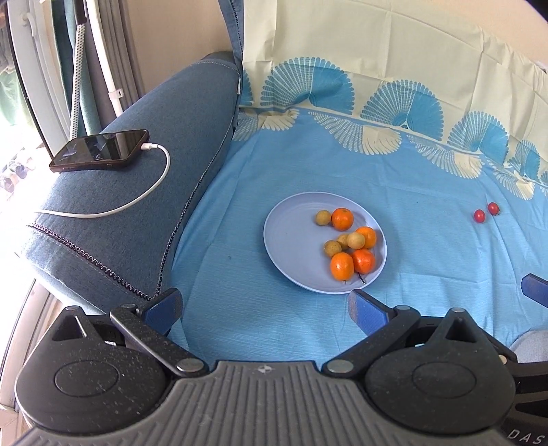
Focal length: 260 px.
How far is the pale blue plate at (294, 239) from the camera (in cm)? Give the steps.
Actual span ≈ 19.3 cm
Edges: (263, 228), (386, 257)
Span in the image = √((386 - 263)² + (257 - 228)²) = 126 px
Distance from the camera = focal length · actual span / span in the image = 260 · 19.3 / 126 = 39.8 cm
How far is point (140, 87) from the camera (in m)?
0.814
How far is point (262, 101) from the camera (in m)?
0.610
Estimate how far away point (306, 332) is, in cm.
30.4
